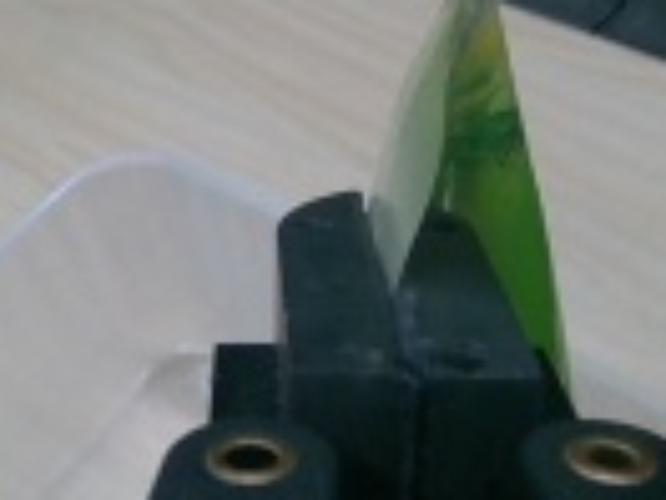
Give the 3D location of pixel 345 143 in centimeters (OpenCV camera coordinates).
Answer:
(0.5, -4.5, 46.2)

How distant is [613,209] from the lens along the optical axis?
16.64 inches

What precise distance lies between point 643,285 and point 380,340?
332 mm

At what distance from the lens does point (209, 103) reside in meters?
0.487

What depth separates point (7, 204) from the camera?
459 millimetres

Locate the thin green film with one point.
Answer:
(481, 154)

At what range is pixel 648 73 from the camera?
1.540 feet

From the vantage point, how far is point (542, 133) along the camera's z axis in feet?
1.485

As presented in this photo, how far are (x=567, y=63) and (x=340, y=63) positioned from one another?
0.099m

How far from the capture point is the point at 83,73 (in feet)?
1.676

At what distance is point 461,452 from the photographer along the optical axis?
8.0 cm

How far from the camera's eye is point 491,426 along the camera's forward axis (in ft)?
0.263

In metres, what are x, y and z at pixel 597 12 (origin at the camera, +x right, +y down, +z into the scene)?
(0.350, -0.316, 1.469)

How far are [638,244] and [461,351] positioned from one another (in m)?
0.344

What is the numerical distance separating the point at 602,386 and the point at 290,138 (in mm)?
224
